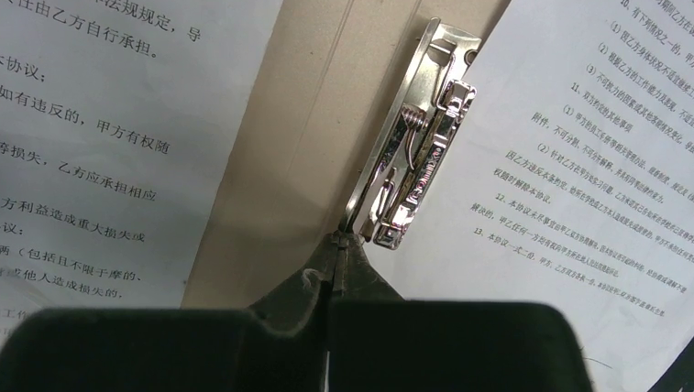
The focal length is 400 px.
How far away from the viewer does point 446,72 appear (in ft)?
0.439

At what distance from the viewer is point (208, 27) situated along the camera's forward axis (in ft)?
0.383

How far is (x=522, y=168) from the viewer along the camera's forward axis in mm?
156

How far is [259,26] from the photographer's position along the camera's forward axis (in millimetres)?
119

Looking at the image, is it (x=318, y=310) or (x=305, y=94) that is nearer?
(x=318, y=310)

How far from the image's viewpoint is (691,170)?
0.174 meters

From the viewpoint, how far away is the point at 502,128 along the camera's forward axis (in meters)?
0.147

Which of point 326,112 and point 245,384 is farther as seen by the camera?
point 326,112

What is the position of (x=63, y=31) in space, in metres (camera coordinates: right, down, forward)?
(-0.078, -0.045, 0.111)

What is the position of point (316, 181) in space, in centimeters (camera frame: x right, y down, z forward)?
(-1.1, -0.5, 14.3)

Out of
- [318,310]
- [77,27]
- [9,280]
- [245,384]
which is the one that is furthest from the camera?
[9,280]

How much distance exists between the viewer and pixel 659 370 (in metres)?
0.235

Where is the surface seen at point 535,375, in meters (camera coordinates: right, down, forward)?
(0.014, 0.013, 0.029)

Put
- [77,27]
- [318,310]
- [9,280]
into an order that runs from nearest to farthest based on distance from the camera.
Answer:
1. [318,310]
2. [77,27]
3. [9,280]

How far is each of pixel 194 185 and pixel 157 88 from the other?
33 mm

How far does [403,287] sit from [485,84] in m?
0.088

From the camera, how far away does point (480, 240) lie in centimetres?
16.8

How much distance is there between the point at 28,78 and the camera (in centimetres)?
11.4

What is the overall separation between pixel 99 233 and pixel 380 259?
0.333 feet

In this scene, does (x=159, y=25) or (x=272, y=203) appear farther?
(x=272, y=203)

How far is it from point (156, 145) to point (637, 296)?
0.778 feet

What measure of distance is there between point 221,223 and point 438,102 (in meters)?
0.087
